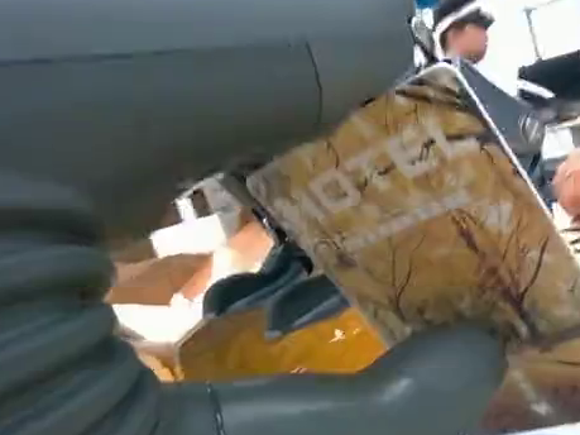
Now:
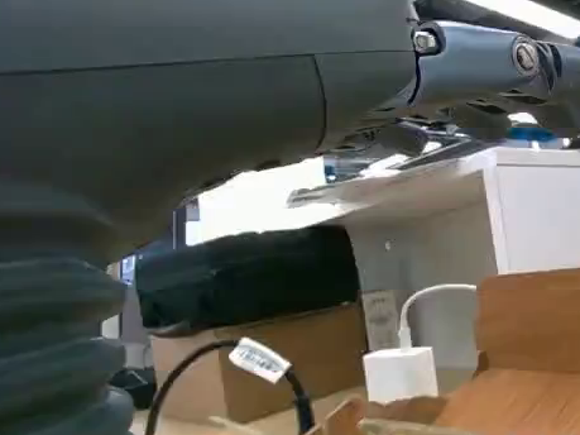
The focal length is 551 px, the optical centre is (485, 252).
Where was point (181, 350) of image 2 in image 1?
out of view
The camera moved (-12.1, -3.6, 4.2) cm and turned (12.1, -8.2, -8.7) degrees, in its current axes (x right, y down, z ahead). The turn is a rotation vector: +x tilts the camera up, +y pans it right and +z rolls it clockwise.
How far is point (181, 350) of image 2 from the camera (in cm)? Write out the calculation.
Same point in image 1: out of view, so can't triangulate
Depth by eye: about 69.6 cm
